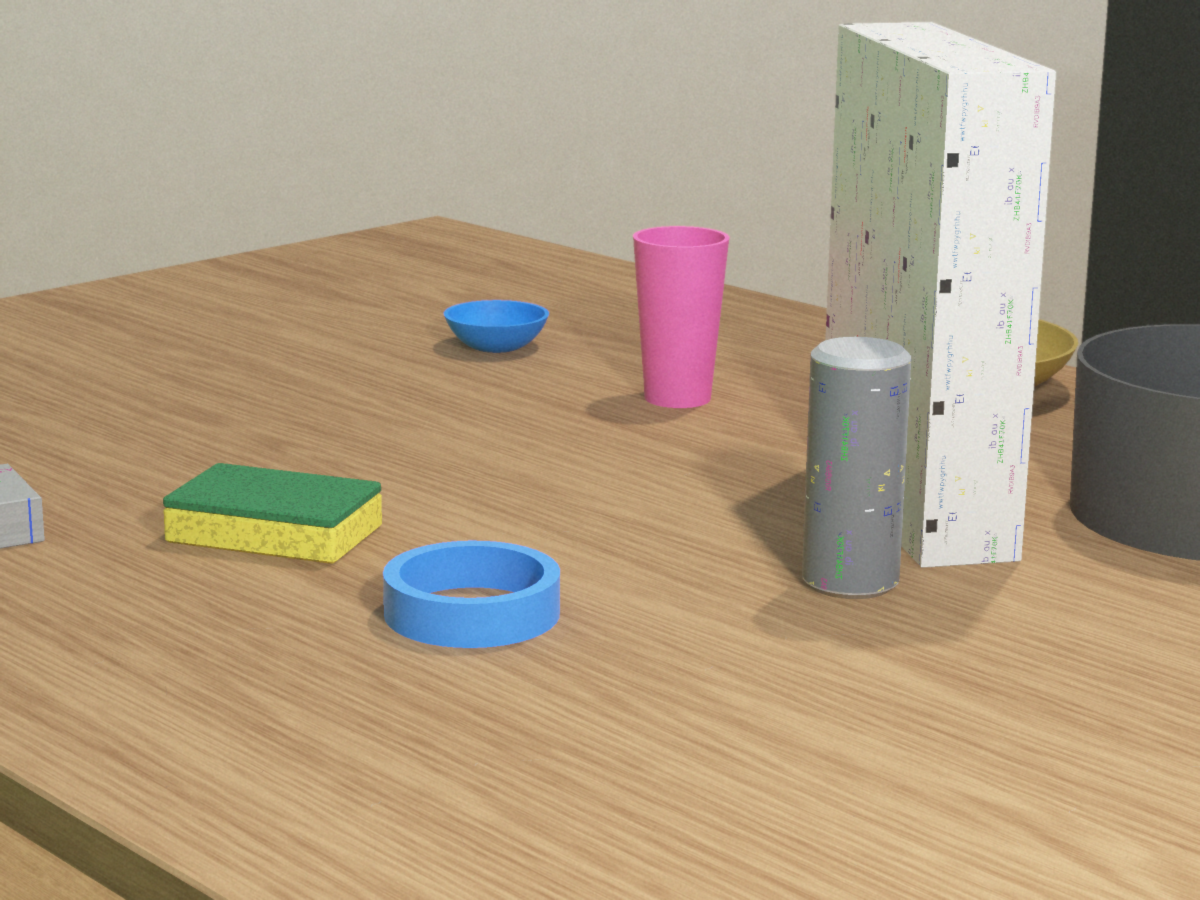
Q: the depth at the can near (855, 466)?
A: The can near (855, 466) lies at roughly 1.22 m from the camera.
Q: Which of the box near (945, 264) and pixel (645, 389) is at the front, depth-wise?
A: From the camera's viewpoint, the closer of the box near (945, 264) and pixel (645, 389) is the box near (945, 264).
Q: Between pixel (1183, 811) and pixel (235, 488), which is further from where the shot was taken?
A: Between pixel (235, 488) and pixel (1183, 811), the more distant from the lens is pixel (235, 488).
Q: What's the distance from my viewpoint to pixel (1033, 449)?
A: The distance between the lens and pixel (1033, 449) is 1.50 m.
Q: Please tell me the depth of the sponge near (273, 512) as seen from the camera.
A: Relative to the camera, the sponge near (273, 512) sits at a depth of 1.29 m.
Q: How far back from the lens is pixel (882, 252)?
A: From the lens, pixel (882, 252) is about 1.33 m away.
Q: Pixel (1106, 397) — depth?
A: Seen from the camera, pixel (1106, 397) lies at a depth of 1.32 m.
